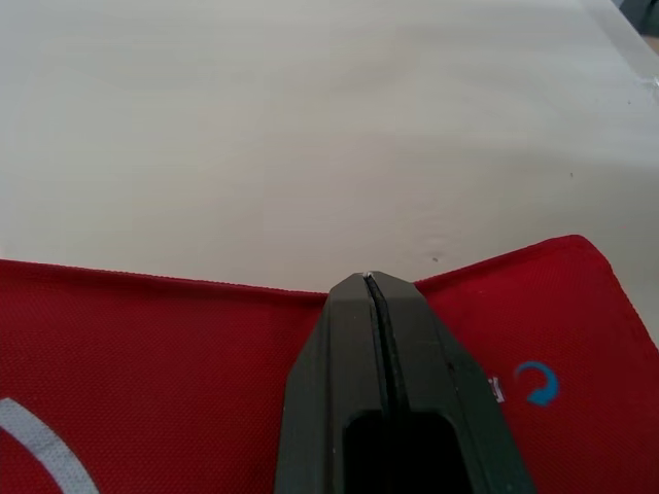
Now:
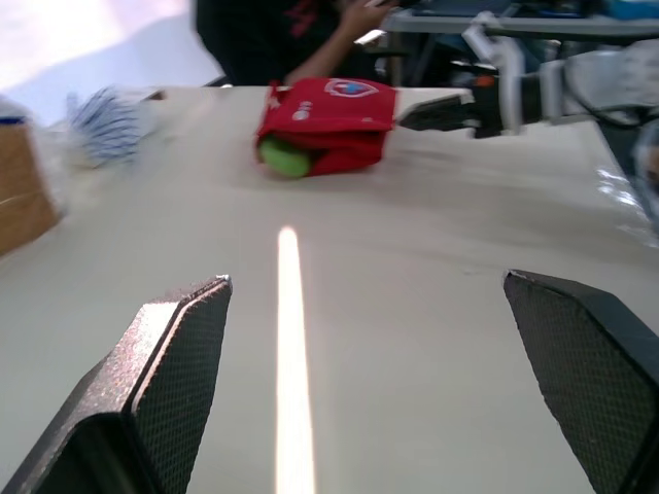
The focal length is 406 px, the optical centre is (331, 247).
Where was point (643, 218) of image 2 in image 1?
out of view
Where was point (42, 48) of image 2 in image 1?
out of view
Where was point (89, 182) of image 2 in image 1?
out of view
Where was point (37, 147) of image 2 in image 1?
out of view
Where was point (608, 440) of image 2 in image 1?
on the gripper
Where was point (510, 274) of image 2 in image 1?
on the gripper
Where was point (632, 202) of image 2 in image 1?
out of view
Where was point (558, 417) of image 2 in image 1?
on the gripper
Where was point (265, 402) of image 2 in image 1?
out of view
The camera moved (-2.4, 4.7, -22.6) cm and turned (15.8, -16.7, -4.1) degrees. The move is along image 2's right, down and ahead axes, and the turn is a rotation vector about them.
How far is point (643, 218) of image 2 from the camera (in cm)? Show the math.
Same point in image 1: out of view, so can't triangulate
Estimated depth ≈ 36.3 cm
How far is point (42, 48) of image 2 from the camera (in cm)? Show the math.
Same point in image 1: out of view, so can't triangulate
Estimated depth ≈ 70.0 cm
